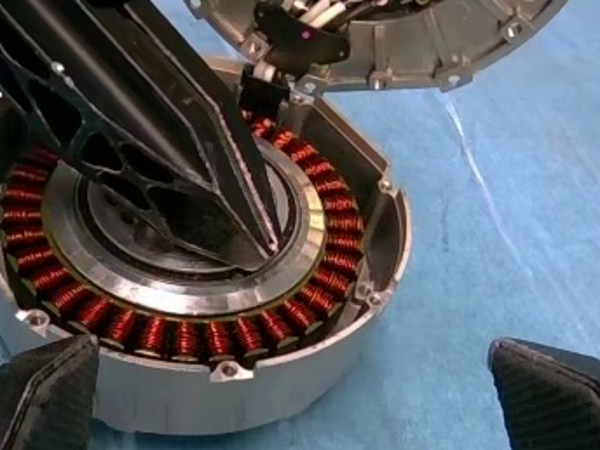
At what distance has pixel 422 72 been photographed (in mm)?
158

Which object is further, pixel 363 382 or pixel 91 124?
pixel 363 382

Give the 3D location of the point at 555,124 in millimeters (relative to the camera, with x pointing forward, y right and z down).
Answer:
(243, 84, -32)

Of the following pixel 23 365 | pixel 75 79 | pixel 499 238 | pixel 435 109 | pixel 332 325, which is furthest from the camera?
pixel 435 109

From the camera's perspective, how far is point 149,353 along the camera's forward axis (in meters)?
0.12

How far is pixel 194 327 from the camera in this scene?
0.12 metres

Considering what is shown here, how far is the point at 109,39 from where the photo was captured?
0.381 ft

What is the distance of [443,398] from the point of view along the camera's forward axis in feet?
0.50

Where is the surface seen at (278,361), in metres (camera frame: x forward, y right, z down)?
(0.120, -0.004, 0.024)

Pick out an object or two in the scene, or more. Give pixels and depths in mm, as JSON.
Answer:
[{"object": "housing", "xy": [180, 267], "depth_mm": 128}]

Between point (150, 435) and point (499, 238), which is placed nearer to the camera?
point (150, 435)

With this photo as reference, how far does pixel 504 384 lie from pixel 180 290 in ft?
0.19

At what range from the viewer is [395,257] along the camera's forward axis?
143mm

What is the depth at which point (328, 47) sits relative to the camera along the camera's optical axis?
153 millimetres

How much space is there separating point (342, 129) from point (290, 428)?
0.07m

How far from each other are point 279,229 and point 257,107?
0.122 feet

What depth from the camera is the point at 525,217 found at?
0.20m

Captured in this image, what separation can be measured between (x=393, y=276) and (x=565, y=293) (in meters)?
0.07
